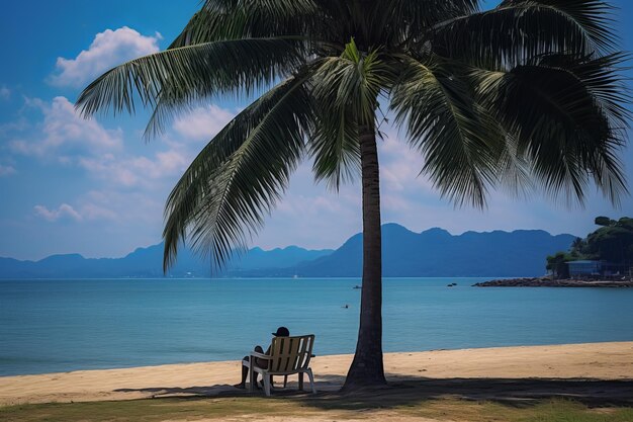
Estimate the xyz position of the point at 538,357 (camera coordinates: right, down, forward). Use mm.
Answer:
(5446, 3598, 18625)

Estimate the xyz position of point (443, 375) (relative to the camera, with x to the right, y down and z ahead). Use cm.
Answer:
(243, 315, 1451)

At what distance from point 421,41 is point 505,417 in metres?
6.26

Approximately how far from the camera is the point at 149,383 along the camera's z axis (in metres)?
15.5

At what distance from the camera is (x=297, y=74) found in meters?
11.6

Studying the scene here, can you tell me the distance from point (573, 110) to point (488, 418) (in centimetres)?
456

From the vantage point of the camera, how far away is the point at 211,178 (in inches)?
419

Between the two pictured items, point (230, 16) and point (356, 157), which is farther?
point (356, 157)

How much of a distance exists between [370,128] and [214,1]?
118 inches

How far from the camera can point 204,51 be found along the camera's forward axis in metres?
10.9

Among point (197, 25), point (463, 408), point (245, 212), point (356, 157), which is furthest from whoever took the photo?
point (356, 157)

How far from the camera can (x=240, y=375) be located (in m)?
16.3

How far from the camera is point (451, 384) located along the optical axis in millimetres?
10875

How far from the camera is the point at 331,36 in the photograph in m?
11.6

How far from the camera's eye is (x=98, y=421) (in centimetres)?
781

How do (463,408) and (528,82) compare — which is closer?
(463,408)

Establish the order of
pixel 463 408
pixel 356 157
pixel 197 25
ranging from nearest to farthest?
pixel 463 408, pixel 197 25, pixel 356 157

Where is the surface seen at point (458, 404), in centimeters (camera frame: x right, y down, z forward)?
(157, 214, 840)

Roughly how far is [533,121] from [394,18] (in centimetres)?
254

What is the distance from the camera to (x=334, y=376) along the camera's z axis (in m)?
15.0

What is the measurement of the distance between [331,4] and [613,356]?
35.8 ft

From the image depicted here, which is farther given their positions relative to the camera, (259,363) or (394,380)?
(394,380)

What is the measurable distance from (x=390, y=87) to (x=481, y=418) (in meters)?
5.48
